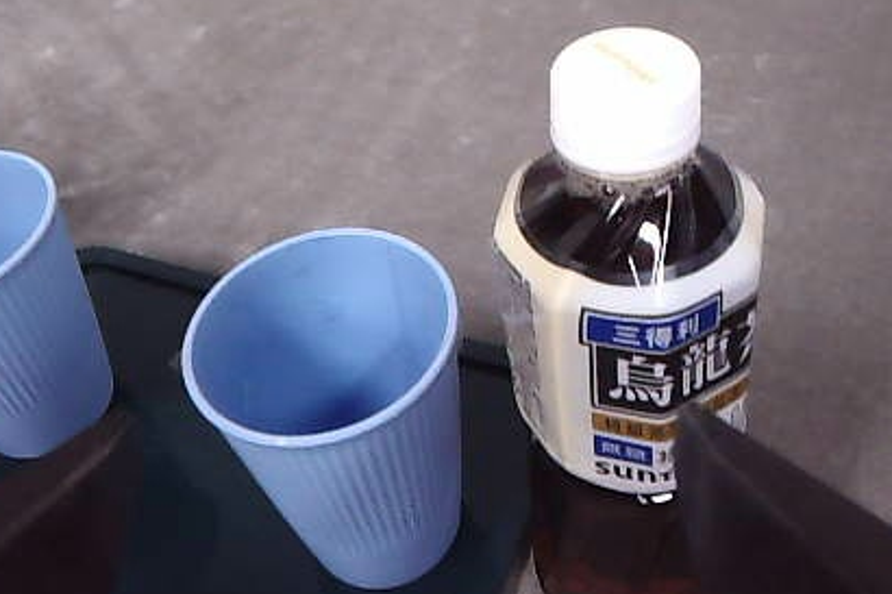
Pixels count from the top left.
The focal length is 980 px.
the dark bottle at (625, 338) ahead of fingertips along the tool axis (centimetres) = 8
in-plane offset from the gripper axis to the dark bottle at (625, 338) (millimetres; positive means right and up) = [+47, -31]
